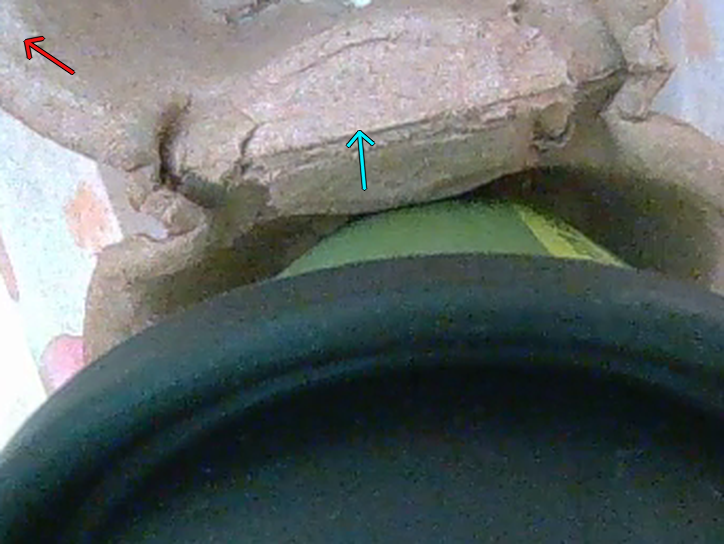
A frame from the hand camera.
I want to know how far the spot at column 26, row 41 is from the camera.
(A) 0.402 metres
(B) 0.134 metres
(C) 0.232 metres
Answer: (B) 0.134 metres
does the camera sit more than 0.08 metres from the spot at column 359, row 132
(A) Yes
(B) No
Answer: (A) Yes
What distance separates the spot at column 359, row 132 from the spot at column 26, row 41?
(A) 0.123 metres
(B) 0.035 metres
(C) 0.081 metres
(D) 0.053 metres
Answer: (D) 0.053 metres
